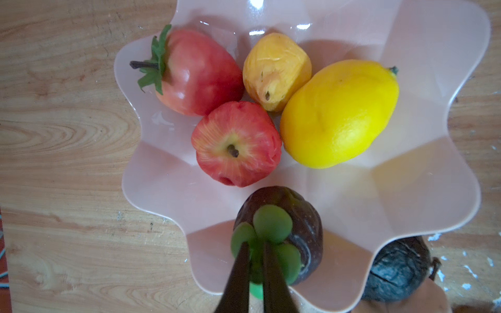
1. If someone slid the lemon farther out on the gripper's same side, would it move right or left as seen by the camera?
right
2. If the red strawberry at (201, 73) and the lemon traded places, would the red strawberry at (201, 73) then be on the left or right of the lemon in the photo?
right
